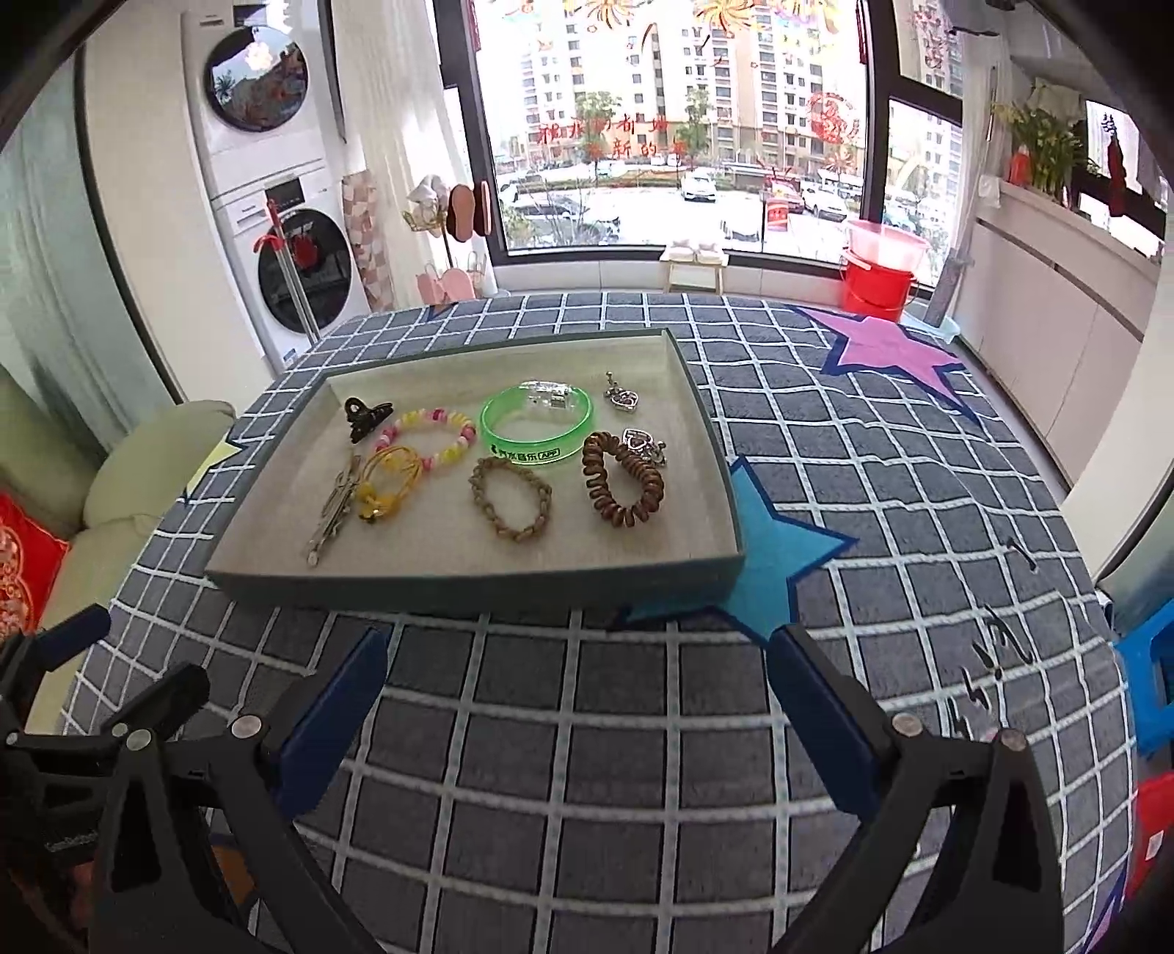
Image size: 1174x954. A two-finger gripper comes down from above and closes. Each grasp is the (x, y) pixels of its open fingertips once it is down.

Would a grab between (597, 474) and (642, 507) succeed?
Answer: No

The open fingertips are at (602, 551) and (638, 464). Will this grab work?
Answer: No

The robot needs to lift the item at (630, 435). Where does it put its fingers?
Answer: [[567, 471], [679, 476]]

